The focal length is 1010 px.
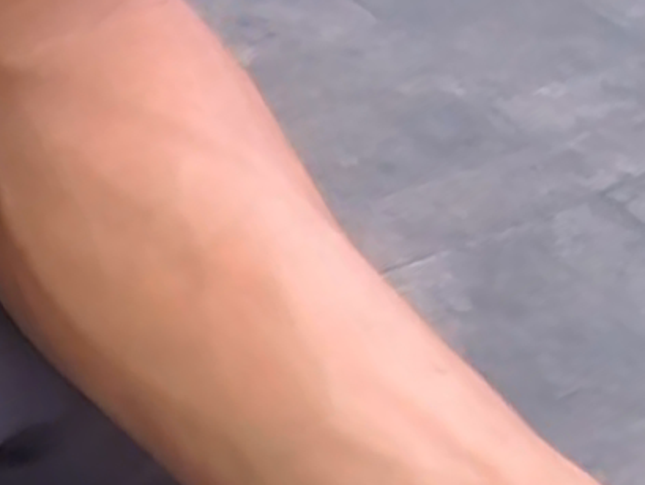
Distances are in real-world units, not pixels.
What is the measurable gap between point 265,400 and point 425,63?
1.111m

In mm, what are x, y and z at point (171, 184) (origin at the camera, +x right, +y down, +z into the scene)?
(-37, -14, 248)

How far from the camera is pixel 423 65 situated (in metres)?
1.295

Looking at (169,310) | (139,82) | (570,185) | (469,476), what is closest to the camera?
(469,476)

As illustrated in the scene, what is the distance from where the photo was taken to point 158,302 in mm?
237

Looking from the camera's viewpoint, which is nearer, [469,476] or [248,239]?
[469,476]

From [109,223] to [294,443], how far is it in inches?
2.77

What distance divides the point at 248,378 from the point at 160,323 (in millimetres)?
26

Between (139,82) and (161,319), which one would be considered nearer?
(161,319)

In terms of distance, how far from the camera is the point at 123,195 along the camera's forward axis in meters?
0.247

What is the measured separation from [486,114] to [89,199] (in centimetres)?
100.7

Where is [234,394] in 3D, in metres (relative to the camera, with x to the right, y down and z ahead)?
(-0.020, 0.033, 0.225)

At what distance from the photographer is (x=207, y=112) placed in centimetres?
26.3

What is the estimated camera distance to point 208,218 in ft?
0.800

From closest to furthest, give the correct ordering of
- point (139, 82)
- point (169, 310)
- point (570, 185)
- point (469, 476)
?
point (469, 476), point (169, 310), point (139, 82), point (570, 185)

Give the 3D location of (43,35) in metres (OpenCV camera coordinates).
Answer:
(-0.075, -0.055, 0.266)

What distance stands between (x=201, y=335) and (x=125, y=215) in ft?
0.120

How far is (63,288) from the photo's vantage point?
0.807 ft

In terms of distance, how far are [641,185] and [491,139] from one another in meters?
0.174

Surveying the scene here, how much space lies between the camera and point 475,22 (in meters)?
1.324

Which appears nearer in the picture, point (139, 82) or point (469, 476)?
point (469, 476)

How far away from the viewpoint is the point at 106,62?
26.6 cm

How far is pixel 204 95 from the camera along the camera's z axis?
265mm
